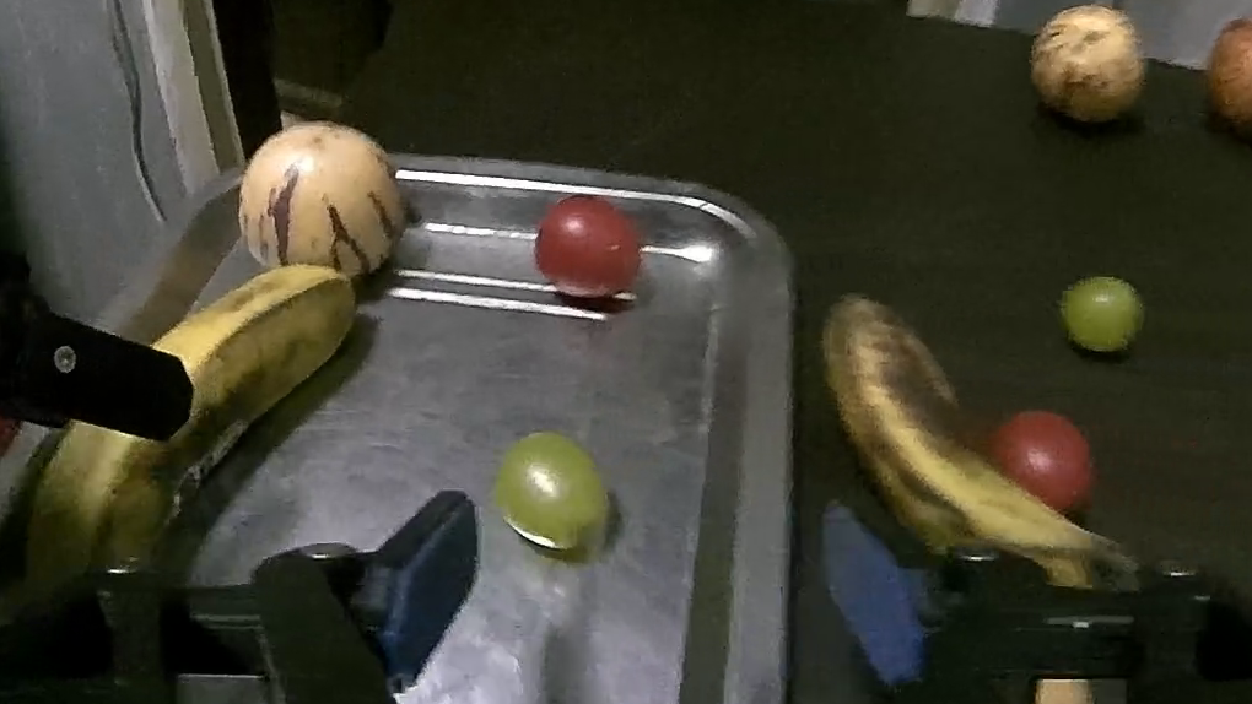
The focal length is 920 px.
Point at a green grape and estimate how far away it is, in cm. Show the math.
Position in the image: (550, 491)
Opposite edges: (523, 537), (590, 456)
Apparent span = √((590 - 523)² + (537 - 456)²) = 105 px
Physical span ≈ 2.5 cm
Depth = focal length · physical span / apparent span = 920 · 2.5 / 105 = 21.9 cm
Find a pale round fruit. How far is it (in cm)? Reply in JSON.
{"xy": [1085, 65], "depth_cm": 35.9}
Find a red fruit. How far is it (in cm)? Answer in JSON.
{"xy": [1045, 460], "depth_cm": 21.2}
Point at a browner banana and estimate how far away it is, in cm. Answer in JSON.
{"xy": [911, 429], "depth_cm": 21.2}
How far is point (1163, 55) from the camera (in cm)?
57.3
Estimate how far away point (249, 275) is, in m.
0.284
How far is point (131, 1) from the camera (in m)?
0.755
